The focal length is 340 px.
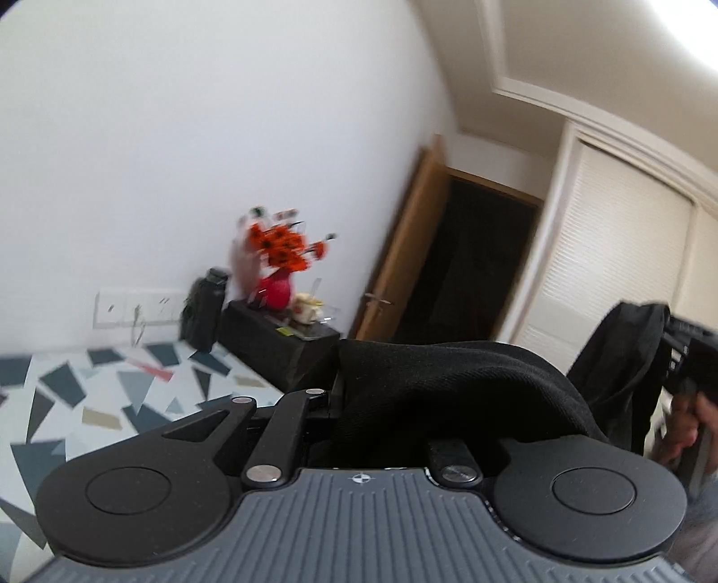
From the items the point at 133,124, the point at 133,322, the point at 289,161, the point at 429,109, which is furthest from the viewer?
the point at 429,109

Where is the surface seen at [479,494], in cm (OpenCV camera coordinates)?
(2.3, 3.8, 5.3)

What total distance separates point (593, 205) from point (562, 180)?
0.257 metres

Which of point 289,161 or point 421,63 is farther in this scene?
point 421,63

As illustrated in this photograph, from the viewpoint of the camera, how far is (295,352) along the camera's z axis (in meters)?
0.945

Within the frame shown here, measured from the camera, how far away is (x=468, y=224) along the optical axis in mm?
2743

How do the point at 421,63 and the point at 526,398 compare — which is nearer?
the point at 526,398

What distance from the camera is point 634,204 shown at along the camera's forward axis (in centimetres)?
152.3

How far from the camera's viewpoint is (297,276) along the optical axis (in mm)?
1413

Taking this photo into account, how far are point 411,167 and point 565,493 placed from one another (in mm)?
2168

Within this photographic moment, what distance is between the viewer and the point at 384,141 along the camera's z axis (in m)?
1.612

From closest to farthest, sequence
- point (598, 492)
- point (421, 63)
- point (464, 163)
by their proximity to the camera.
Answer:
point (598, 492)
point (421, 63)
point (464, 163)

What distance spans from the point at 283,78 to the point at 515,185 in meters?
2.188

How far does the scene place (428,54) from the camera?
160.5 centimetres

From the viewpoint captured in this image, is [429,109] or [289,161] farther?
[429,109]

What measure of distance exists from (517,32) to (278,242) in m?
1.782

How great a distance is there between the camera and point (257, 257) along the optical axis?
1.146m

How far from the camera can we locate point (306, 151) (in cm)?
114.2

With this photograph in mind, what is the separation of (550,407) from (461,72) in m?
2.366

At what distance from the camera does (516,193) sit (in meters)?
2.397

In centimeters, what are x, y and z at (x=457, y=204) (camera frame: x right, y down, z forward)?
(83.4, -81.4, 277.7)

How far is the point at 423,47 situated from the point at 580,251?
1.534 m

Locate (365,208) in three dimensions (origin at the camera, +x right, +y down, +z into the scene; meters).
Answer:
(0.019, -0.462, 1.714)
